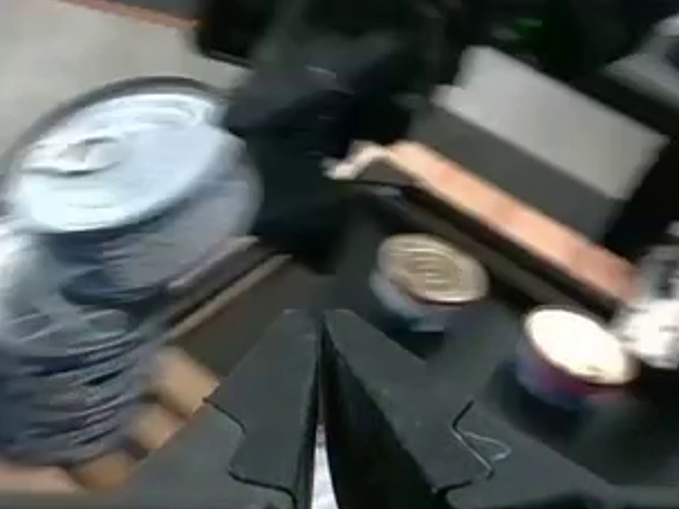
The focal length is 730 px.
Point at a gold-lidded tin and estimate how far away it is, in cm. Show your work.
Pixel: (429, 276)
Opposite edges: (378, 252), (460, 307)
Apparent size = sqrt((460 - 378)^2 + (307 - 252)^2) = 99 px
Actual size: about 8.3 cm
Depth = focal length * actual size / apparent size = 730 * 8.3 / 99 = 61.2 cm
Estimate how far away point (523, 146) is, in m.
2.721
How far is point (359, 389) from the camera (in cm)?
8.1
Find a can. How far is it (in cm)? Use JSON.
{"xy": [577, 364], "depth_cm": 58.2}
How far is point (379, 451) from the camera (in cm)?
7.4
